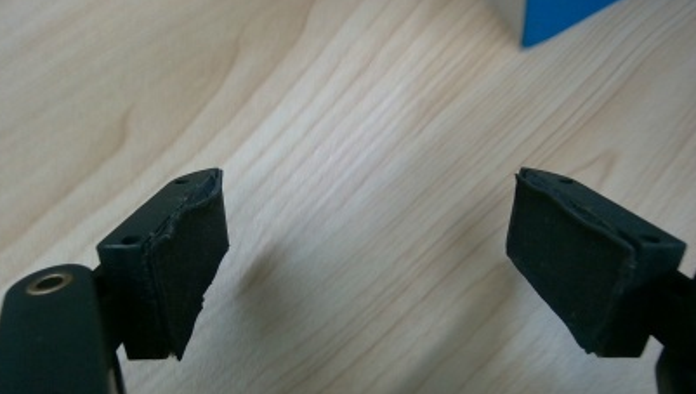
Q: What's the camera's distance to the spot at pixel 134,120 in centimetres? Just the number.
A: 13.4
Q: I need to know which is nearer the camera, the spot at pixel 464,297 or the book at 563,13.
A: spot at pixel 464,297
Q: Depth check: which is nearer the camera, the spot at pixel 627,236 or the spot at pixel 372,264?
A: spot at pixel 627,236
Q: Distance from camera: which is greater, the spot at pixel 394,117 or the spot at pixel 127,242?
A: spot at pixel 394,117
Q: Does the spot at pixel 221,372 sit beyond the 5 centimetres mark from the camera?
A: Yes
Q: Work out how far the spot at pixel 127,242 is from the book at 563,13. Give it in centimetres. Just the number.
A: 15.5
